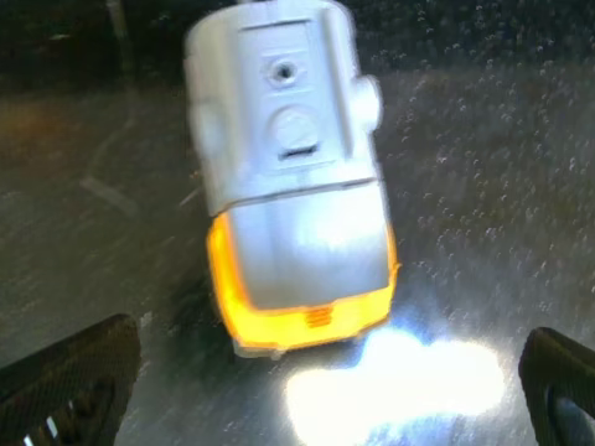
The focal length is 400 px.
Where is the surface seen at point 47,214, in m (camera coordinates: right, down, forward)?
(-0.097, -0.003, 0.157)

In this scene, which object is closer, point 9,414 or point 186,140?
point 9,414

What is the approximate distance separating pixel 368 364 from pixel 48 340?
0.412 feet

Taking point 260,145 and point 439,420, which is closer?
point 260,145

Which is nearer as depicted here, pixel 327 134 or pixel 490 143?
pixel 327 134

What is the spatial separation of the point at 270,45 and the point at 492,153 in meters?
0.123

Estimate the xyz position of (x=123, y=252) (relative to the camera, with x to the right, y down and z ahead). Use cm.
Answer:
(-6.8, 1.1, 15.9)

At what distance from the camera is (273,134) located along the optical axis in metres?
0.098

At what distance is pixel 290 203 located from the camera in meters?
0.098

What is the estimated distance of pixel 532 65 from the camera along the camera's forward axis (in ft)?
0.598

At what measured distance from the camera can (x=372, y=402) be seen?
0.540ft

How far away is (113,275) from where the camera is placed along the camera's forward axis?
158 mm

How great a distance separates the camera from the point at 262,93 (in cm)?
9.9

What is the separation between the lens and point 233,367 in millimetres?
160

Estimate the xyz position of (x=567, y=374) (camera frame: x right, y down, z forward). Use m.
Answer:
(0.054, 0.030, 0.078)

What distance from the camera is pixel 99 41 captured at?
16.4cm

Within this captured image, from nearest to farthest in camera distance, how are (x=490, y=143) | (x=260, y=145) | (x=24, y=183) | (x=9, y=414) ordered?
1. (x=9, y=414)
2. (x=260, y=145)
3. (x=24, y=183)
4. (x=490, y=143)

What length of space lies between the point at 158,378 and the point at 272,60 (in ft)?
0.412

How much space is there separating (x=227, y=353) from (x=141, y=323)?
3.5cm

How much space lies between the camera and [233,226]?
0.098 meters

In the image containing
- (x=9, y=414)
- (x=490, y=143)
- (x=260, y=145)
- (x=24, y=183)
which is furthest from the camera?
(x=490, y=143)
